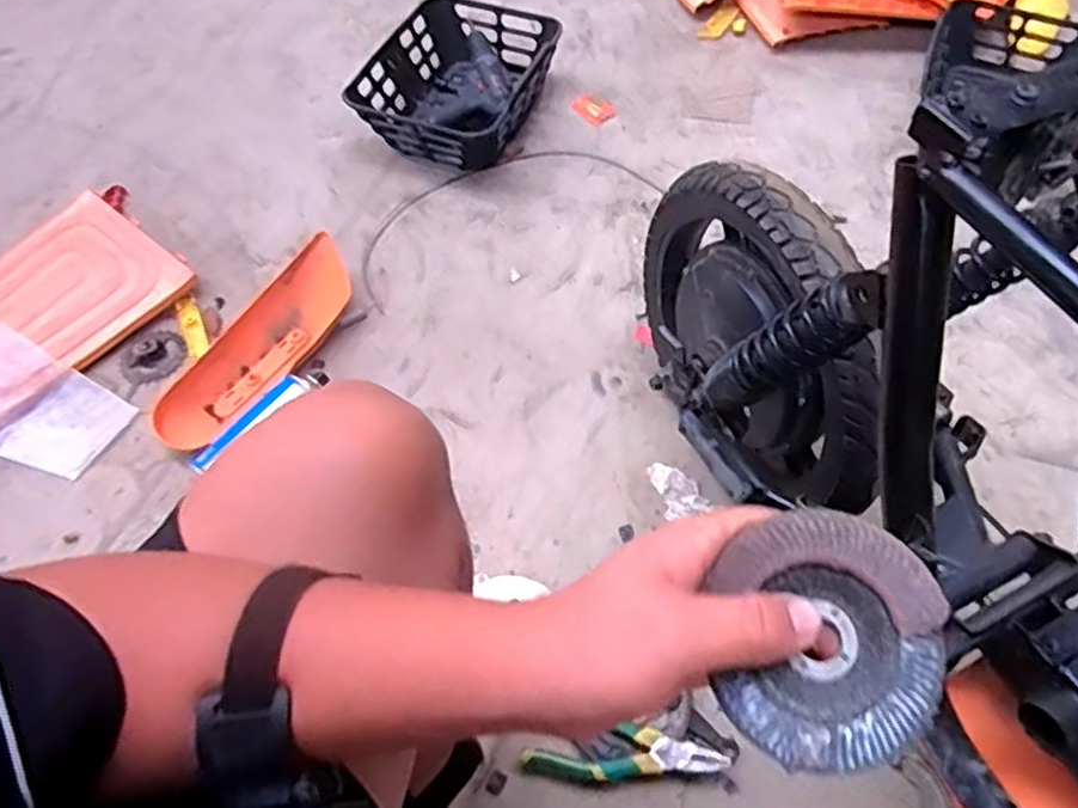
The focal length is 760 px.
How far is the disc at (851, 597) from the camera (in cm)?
29.2
